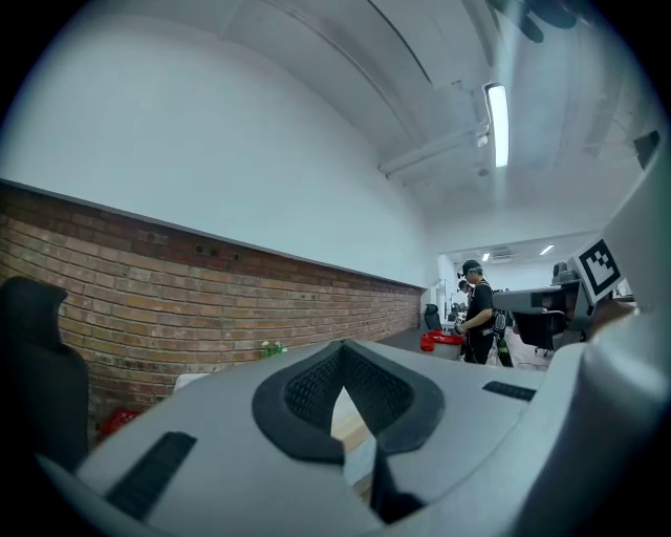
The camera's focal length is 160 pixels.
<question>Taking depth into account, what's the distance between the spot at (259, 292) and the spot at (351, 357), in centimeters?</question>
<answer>87.4</answer>
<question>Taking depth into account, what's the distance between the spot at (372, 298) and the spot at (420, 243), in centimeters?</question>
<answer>171.0</answer>
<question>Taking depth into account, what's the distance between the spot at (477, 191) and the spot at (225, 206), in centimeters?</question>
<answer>398.0</answer>
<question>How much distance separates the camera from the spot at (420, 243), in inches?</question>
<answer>105.5</answer>
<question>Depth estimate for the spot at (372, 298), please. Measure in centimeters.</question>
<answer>164.3</answer>
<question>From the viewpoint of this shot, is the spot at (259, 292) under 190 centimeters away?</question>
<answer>yep</answer>
